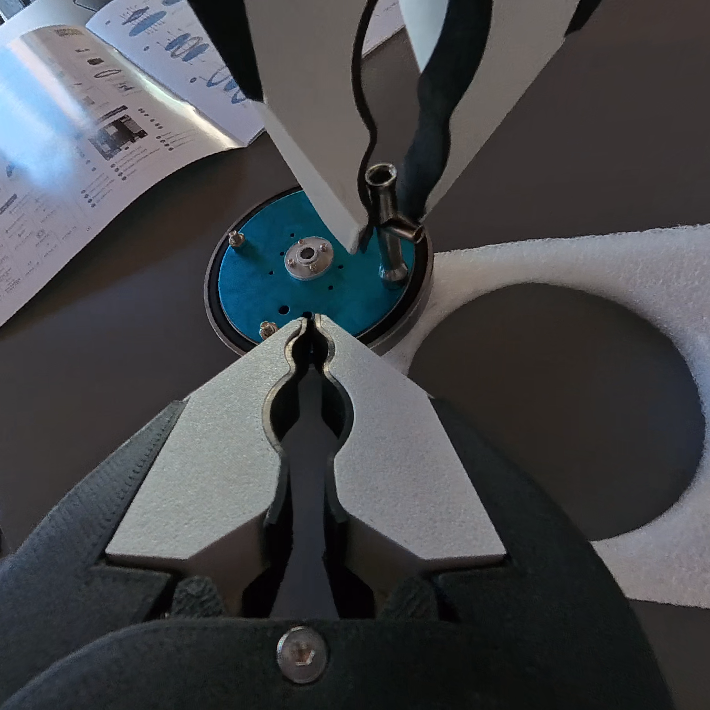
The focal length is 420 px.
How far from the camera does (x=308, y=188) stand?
0.110 meters

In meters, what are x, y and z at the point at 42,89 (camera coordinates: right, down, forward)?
(-0.237, -0.199, 0.299)

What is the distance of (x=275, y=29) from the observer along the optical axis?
0.073 metres

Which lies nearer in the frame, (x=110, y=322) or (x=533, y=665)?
(x=533, y=665)

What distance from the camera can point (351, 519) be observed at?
7.0 cm

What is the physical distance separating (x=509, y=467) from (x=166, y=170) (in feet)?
0.784

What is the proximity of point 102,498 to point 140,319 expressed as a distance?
0.509 ft

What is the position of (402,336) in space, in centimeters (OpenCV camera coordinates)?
(1.7, -0.7, 16.0)

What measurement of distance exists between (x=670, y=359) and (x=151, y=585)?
169 mm

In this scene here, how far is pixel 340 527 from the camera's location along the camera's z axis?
0.073m

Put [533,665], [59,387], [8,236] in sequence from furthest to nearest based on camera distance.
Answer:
[8,236]
[59,387]
[533,665]

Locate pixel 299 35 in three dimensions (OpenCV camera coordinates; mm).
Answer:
(-10, -56, 75)

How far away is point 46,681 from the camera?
44mm

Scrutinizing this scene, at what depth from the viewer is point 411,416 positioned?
0.093m

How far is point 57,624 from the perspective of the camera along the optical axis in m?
0.053

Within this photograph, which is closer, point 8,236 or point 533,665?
point 533,665

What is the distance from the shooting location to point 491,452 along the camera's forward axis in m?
0.085

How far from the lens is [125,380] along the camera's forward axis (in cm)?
18.9

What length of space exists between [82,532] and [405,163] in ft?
0.388

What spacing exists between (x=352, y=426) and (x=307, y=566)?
0.079 metres

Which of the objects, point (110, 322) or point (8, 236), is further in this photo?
point (8, 236)

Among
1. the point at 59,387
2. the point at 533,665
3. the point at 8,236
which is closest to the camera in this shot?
the point at 533,665

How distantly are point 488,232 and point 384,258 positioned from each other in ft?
0.226
